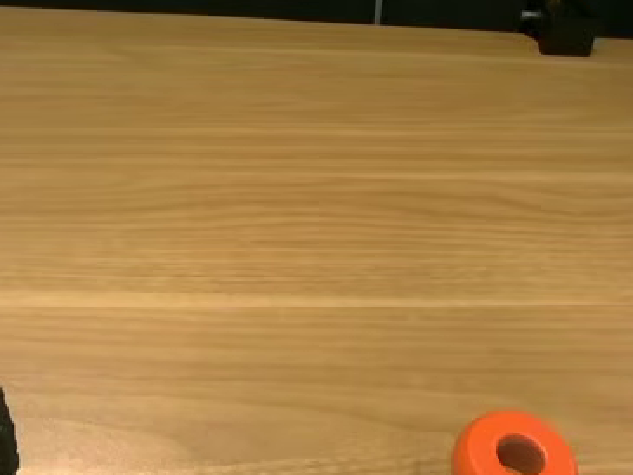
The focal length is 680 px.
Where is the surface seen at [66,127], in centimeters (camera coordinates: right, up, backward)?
(-15.6, 6.9, -42.0)

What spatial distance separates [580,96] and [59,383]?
16.72 inches

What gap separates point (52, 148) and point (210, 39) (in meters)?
0.19

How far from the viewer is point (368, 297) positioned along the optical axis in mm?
324

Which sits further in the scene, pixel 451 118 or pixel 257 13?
pixel 257 13

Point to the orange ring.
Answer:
(517, 472)

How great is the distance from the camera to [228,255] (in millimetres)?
338

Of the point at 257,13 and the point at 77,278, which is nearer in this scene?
the point at 77,278

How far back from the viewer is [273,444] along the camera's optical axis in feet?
0.85

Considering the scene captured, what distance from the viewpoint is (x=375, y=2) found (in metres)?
0.68

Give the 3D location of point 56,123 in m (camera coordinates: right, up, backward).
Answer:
(-0.163, 0.072, -0.422)

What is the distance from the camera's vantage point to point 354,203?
381 millimetres

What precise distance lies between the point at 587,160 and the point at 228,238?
245mm

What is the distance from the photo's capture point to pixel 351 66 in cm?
52.4

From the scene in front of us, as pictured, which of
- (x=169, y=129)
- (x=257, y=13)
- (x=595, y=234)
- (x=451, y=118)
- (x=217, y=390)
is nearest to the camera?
(x=217, y=390)

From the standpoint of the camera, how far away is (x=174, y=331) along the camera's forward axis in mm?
297

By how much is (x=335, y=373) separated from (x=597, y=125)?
30.7 centimetres

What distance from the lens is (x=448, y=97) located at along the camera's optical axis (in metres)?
0.49
